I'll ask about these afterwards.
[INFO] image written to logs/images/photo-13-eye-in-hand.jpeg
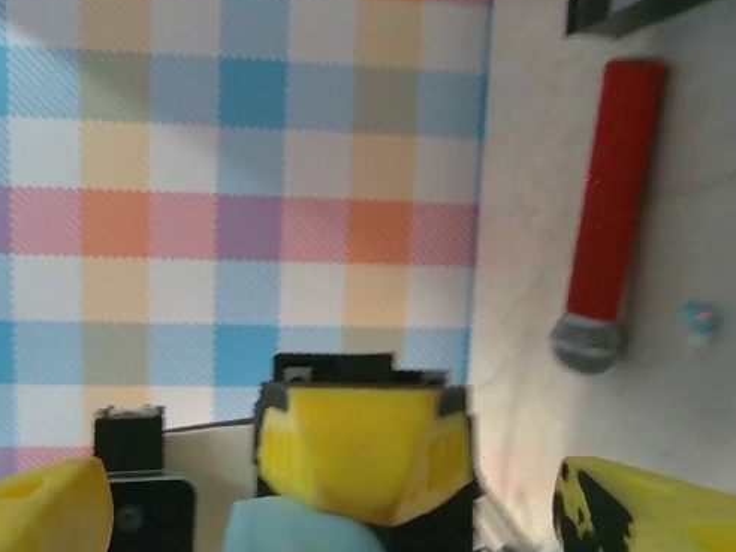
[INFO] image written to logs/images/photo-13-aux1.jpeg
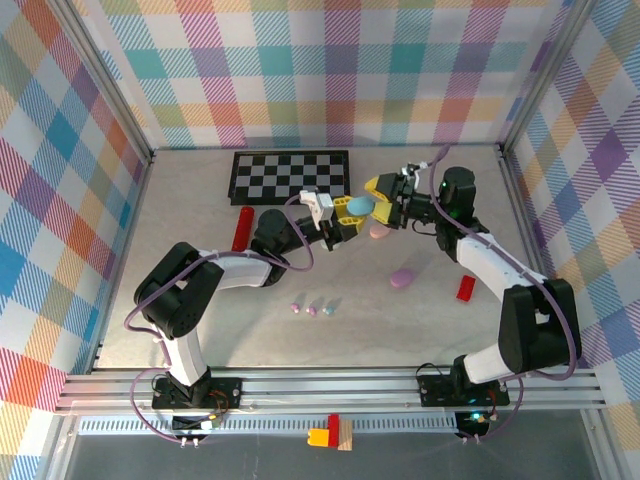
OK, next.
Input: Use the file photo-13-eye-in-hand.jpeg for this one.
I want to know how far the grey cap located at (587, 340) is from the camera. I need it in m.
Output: approx. 0.445 m
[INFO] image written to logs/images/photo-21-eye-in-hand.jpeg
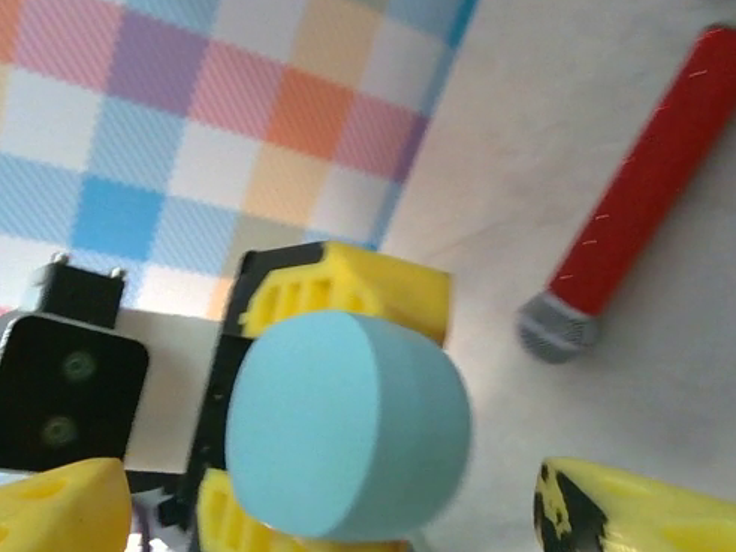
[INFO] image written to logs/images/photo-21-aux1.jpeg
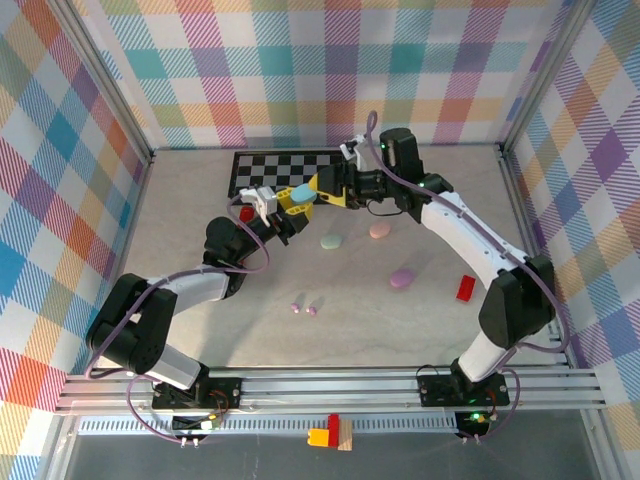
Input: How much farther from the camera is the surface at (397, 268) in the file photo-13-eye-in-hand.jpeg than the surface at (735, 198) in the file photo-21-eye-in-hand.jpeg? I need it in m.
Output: 0.458 m
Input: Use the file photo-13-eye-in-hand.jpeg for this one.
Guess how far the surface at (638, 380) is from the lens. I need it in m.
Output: approx. 0.447 m
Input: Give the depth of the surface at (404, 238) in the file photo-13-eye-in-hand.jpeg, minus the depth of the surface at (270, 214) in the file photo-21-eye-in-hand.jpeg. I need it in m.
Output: 0.109 m
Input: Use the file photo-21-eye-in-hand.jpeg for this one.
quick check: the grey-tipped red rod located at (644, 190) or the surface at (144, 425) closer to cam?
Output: the surface at (144, 425)
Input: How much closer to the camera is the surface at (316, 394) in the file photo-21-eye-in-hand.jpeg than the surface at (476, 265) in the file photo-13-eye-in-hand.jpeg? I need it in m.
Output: 0.665 m
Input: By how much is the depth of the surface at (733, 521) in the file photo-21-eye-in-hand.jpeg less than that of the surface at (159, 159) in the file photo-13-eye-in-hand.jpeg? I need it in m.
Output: 0.669 m
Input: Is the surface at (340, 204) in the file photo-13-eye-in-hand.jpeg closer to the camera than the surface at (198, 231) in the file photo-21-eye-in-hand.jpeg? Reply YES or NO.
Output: NO
